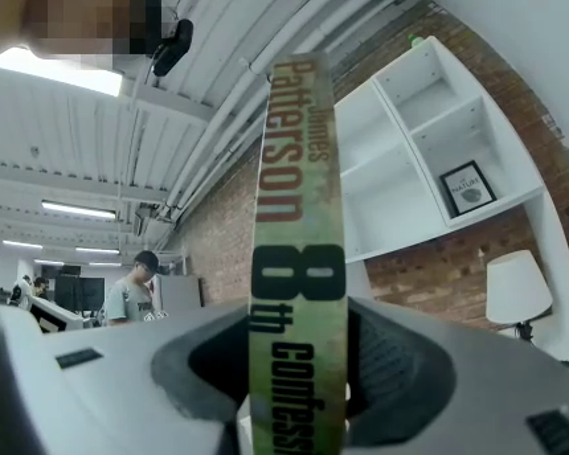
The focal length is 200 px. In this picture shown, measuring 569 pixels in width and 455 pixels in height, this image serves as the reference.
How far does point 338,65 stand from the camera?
1.084m

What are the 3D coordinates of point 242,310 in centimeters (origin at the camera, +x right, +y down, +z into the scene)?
(-1.9, 3.9, 9.1)

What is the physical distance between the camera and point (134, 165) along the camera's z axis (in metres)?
2.290

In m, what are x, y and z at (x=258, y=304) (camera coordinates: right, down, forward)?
(-0.012, 0.035, 0.088)

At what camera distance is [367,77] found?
0.927 meters

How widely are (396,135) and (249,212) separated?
4.407 ft

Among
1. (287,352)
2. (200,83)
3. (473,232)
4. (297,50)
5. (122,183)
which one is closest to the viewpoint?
(287,352)

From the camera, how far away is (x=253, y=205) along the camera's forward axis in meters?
1.744

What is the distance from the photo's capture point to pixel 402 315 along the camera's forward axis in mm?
77

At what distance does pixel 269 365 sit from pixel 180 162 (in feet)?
9.429

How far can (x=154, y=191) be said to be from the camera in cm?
294.6

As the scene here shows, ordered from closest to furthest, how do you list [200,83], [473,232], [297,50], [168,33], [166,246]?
[168,33] → [473,232] → [297,50] → [200,83] → [166,246]

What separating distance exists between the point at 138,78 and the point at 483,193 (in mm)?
2063

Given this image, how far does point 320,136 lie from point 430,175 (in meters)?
0.568

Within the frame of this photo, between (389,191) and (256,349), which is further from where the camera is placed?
(389,191)

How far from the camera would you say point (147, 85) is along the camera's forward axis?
1285 mm

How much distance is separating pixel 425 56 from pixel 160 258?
3.585 metres

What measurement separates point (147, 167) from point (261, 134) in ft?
5.915

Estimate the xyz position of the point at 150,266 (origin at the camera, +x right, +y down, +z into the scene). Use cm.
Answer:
(-101.9, 31.8, 138.9)

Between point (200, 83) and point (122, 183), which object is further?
point (122, 183)

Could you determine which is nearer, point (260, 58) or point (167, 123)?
point (260, 58)

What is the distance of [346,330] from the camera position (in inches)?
3.17

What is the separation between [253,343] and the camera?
85 millimetres
